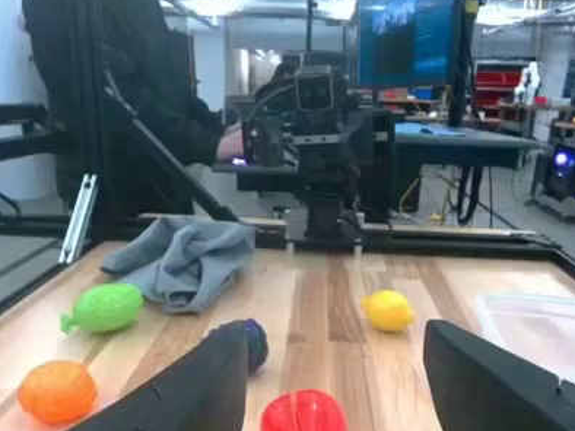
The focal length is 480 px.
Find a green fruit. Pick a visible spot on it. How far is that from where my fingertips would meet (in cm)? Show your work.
Where the fingertips would meet: pixel (337, 338), depth ≈ 10.9 cm
Green fruit: pixel (107, 307), depth ≈ 47.6 cm
Ahead = object depth - fingertip depth = 47.6 - 10.9 = 36.7 cm
Right of the fingertips ≈ -19.6 cm
Down from the fingertips ≈ 3.2 cm
Distance = √(ahead² + right² + down²) = √(36.7² + (-19.6)² + 3.2²) = 41.7 cm
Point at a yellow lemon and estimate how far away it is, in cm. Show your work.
Pixel: (386, 306)
Edges: (379, 291), (398, 330)
Span in pixels = √((398 - 379)² + (330 - 291)²) = 43 px
Physical span ≈ 4.6 cm
Depth = focal length × physical span / span in pixels = 480 × 4.6 / 43 = 51.3 cm
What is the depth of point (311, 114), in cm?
58.0
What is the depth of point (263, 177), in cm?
112.9
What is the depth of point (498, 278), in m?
0.677
